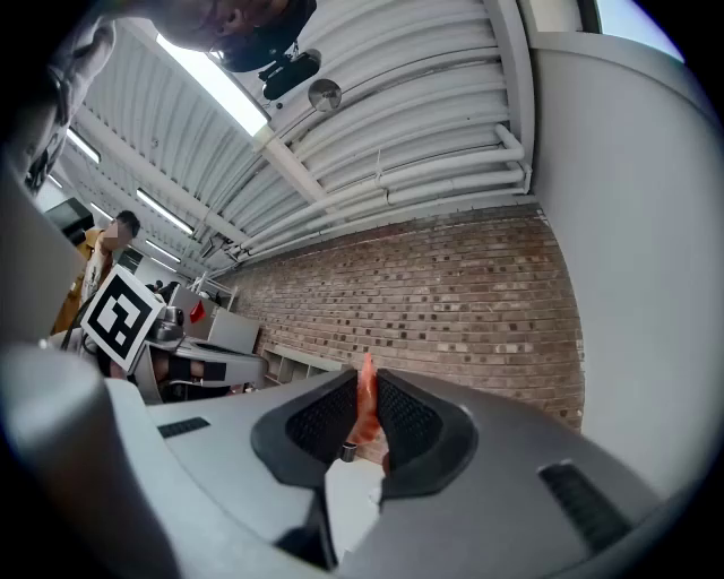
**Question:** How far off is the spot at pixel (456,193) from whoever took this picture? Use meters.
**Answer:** 1.07m.

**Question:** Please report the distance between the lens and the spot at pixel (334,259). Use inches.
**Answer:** 64in.

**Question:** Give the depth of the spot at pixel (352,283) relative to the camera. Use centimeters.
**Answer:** 139cm.

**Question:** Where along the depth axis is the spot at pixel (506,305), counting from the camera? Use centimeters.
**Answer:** 80cm.

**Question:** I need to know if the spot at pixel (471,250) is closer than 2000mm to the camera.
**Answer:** Yep.

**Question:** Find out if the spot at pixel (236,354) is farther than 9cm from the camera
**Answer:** Yep.

